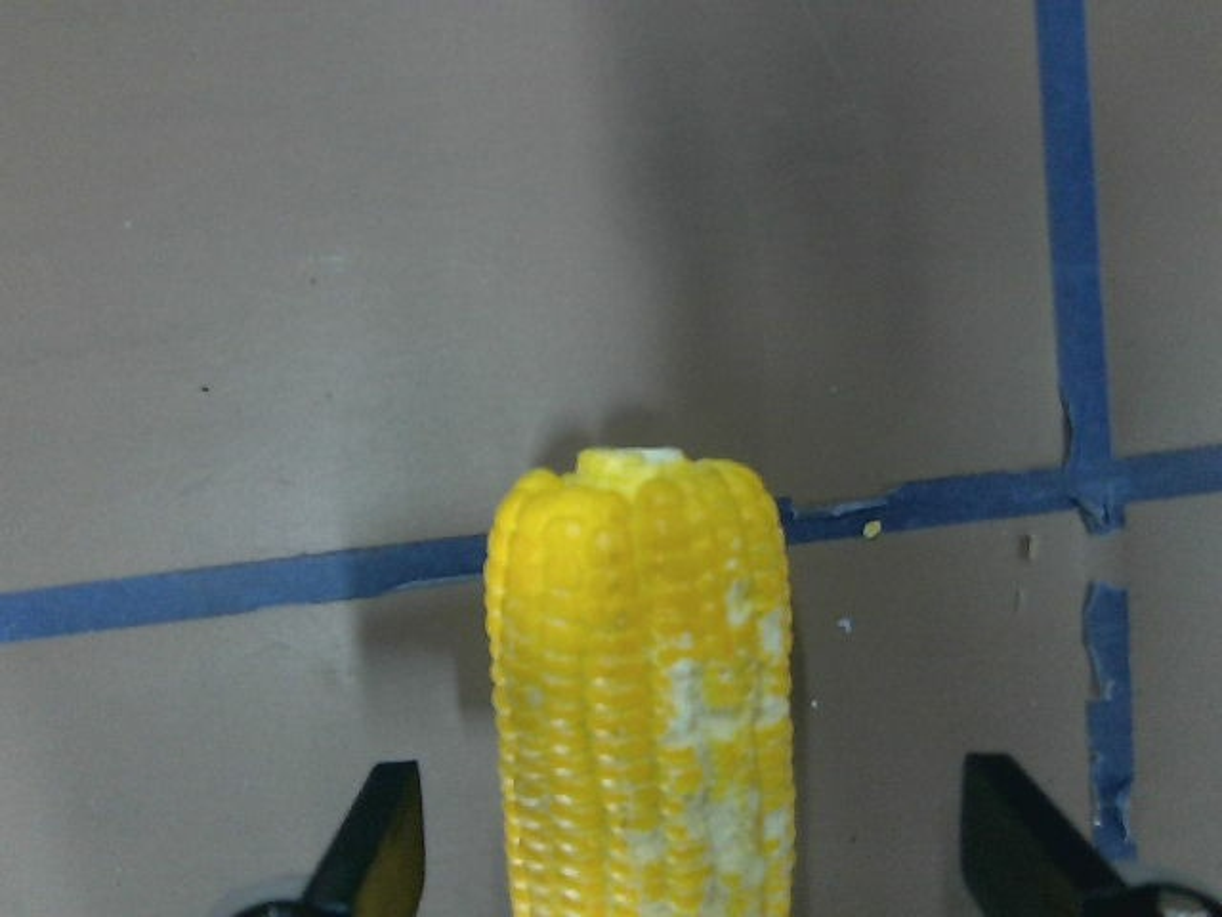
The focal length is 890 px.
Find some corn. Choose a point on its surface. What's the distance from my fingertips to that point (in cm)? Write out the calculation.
Where the fingertips would meet: pixel (684, 779), depth ≈ 16.0 cm
Corn: pixel (638, 574), depth ≈ 13.4 cm
Forward = object depth - fingertip depth = 13.4 - 16.0 = -2.6 cm
Right of the fingertips ≈ -0.9 cm
Down from the fingertips ≈ -4.0 cm
Distance = √(forward² + right² + down²) = √((-2.6)² + (-0.9)² + (-4.0)²) = 4.9 cm
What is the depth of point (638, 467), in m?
0.143
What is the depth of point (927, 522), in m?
0.180
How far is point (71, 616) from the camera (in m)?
0.174
